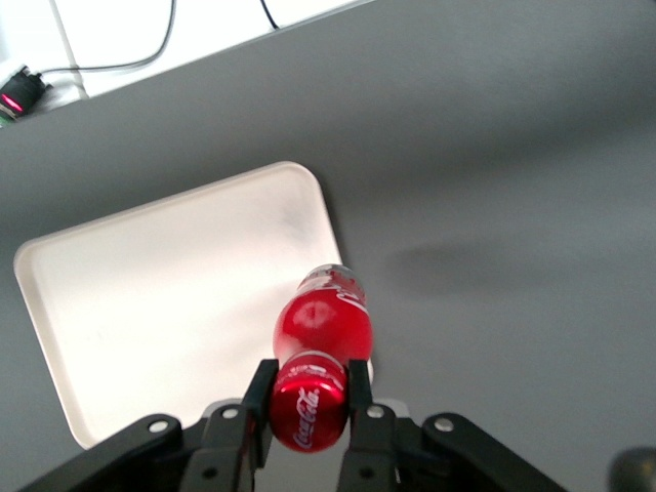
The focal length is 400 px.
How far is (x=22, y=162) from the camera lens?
447 millimetres

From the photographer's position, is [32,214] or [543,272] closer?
[543,272]

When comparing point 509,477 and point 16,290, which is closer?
point 509,477

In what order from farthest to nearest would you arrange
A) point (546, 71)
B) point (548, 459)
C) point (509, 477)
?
point (548, 459) → point (546, 71) → point (509, 477)

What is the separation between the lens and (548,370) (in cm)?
41.4

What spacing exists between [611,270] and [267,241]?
0.356 meters

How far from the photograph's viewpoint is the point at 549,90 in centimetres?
38.3

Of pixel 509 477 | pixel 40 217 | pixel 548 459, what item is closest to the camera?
pixel 509 477

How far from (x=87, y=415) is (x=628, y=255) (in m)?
0.634

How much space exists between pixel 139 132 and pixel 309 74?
0.195 metres

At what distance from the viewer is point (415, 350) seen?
0.426 meters

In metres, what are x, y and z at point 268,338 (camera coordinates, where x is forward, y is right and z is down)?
(0.443, -0.072, 0.103)

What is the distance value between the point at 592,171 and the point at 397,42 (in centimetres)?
23.3

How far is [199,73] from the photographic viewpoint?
1.363 feet

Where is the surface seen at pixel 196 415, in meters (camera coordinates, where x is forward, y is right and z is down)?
(0.462, -0.161, 0.199)

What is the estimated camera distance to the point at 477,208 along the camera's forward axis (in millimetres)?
403

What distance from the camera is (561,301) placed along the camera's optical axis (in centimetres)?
40.5

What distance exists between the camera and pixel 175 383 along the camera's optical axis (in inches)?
18.13

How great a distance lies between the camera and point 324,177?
41.5 centimetres

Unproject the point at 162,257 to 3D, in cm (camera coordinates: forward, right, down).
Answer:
(44.4, -19.2, 1.3)

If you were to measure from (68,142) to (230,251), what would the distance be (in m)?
0.221

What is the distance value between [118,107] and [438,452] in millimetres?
468

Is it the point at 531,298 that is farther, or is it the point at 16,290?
the point at 16,290
